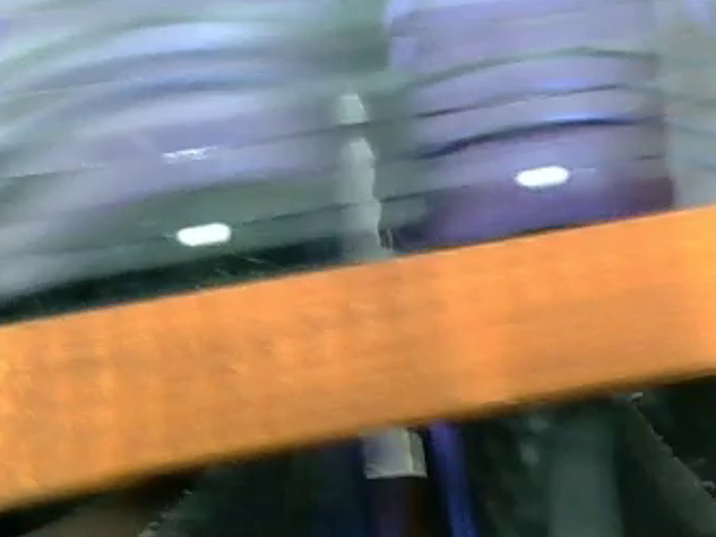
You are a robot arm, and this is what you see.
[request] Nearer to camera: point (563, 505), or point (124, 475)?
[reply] Point (124, 475)
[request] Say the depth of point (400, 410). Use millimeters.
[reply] 102 mm
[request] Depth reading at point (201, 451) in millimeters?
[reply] 103 mm
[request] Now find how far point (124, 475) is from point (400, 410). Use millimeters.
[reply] 33 mm
